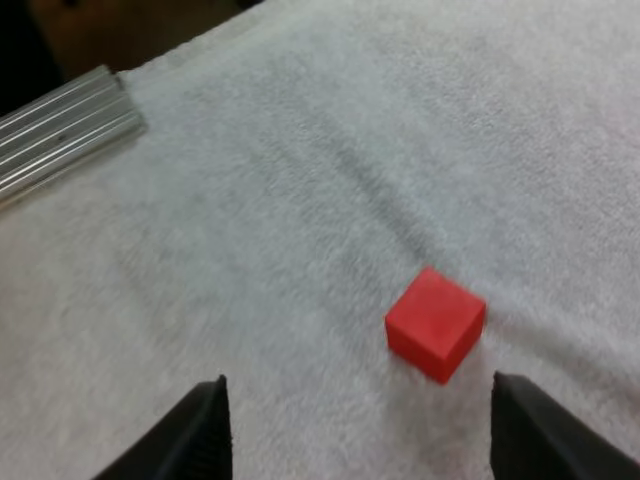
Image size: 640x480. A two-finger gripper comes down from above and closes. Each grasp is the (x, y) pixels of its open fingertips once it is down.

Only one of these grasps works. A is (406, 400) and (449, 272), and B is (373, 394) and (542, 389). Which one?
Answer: A

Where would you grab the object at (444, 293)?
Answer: [[394, 283], [483, 393]]

